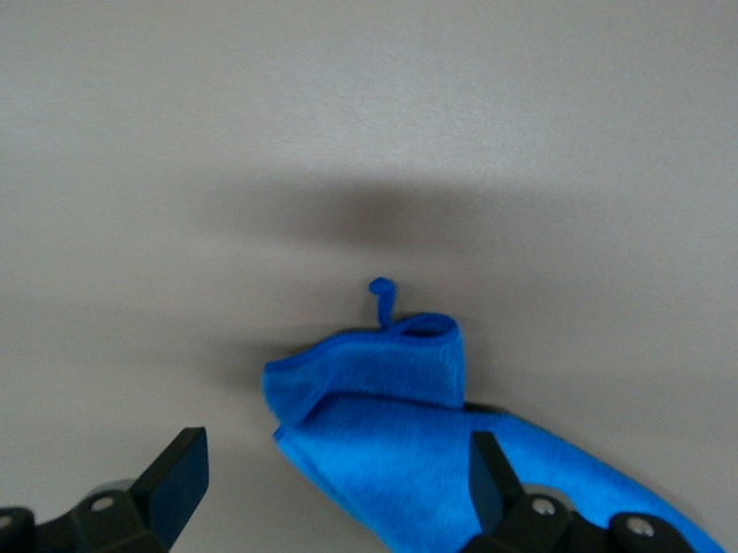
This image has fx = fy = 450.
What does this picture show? A bright blue cloth with a small loop or tag at its tip lies on a plain grey surface, with two black gripper fingers at the bottom of the view.
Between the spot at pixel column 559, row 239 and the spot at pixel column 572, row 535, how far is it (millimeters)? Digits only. 151
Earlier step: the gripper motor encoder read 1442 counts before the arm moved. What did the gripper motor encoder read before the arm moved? It read 1442 counts.
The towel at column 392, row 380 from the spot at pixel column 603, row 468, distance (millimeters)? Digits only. 125
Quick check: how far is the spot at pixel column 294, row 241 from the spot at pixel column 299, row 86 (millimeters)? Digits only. 74
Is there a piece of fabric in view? Yes, there is.
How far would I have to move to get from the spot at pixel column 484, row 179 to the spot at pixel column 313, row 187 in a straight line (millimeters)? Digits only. 84
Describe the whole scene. A blue cloth, partly folded over, extends from the middle of the view to the lower right corner on a plain, pale grey surface. Black gripper fingers with metal screws reach in from the bottom left and bottom right, and the right one is in front of the cloth. Soft shadows fall across the surface around and above the cloth.
